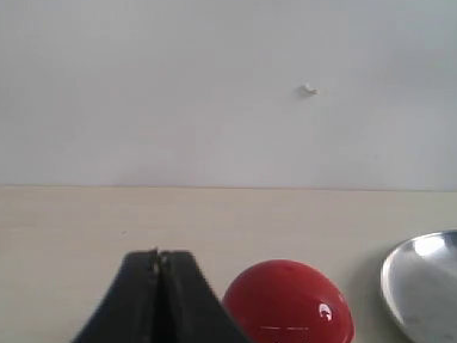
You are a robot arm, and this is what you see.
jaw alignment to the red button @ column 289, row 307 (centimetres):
8.9 to the right; 17.5 down
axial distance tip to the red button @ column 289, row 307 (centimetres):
23.1
